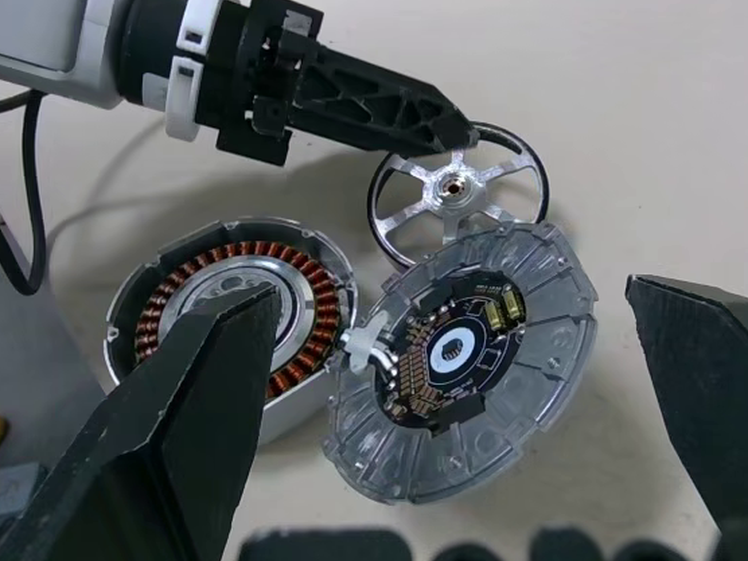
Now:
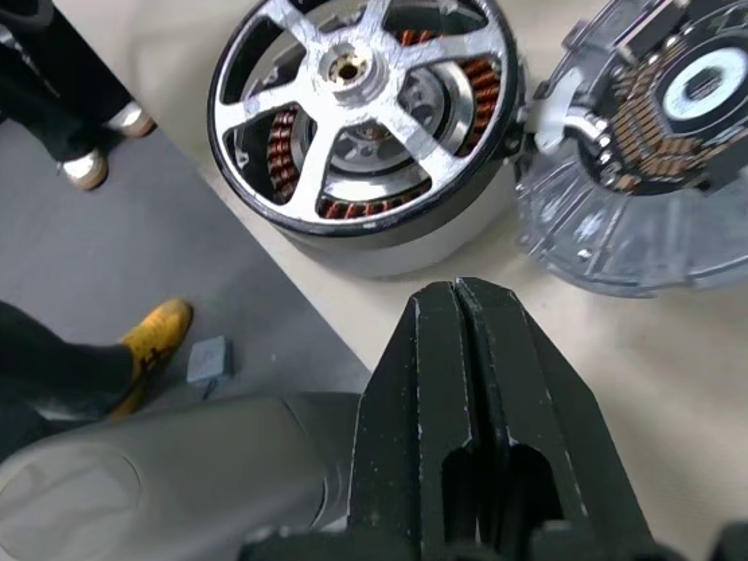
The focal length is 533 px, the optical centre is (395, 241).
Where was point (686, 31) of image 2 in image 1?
[452, 305]
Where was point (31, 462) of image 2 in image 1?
out of view
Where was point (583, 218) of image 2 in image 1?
[366, 434]
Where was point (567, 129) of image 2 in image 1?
[371, 358]
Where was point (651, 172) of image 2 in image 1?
[413, 407]
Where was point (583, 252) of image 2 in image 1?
[358, 464]
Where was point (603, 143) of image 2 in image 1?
[393, 373]
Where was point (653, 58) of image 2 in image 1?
[432, 317]
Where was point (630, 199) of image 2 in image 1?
[395, 427]
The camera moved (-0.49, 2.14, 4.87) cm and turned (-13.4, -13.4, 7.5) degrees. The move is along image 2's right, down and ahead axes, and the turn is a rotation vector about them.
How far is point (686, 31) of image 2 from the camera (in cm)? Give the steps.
Match in image 1: (452, 305)
Lens distortion: small
Without the rotation = (452, 305) rotated by (13.4, 13.4, -7.5) degrees = (584, 163)
Shift in y = 163 - 31 = 132 px
Pixels from centre = 163 - 241 = -78 px
Depth = (focal length * move down - pixels from centre * move ahead) / shift = (533 * 2.14 - (-78) * 4.87) / 132 = (1140.62 - (-379.86)) / 132 = 1520.48 / 132 = 11.5 cm
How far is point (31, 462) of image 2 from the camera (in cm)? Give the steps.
Match in image 1: out of view, so can't triangulate
Depth by eye: about 22.4 cm
